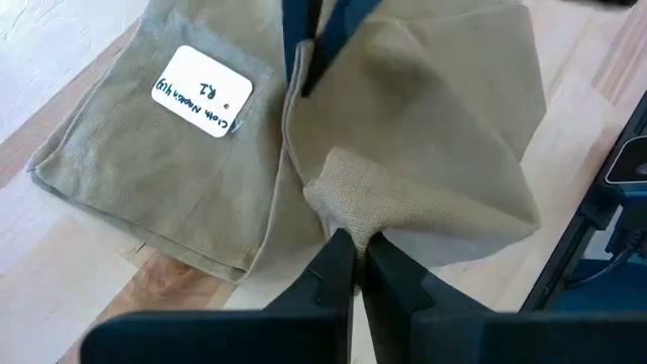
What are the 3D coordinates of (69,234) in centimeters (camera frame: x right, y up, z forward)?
(-13.1, -2.5, 16.4)

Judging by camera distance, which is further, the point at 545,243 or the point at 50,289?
the point at 545,243

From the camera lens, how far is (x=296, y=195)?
0.173 meters

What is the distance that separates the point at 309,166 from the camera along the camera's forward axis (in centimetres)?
17.0

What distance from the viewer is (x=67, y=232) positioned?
16.4cm

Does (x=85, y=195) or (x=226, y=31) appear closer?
(x=85, y=195)

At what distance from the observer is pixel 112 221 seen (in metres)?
0.169

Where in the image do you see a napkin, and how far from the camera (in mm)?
[425, 152], 184 mm

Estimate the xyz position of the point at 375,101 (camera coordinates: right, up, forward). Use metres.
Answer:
(0.028, 0.047, 0.185)

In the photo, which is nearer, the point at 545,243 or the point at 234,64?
the point at 234,64

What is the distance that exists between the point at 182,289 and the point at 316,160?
0.325 ft

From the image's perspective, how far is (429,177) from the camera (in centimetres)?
17.9

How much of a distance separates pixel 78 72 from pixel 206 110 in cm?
6.9

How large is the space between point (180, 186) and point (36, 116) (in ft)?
0.258

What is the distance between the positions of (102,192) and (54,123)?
0.043m

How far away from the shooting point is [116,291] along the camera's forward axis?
167mm

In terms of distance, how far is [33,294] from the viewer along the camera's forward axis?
159 millimetres

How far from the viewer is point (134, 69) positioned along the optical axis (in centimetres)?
17.7
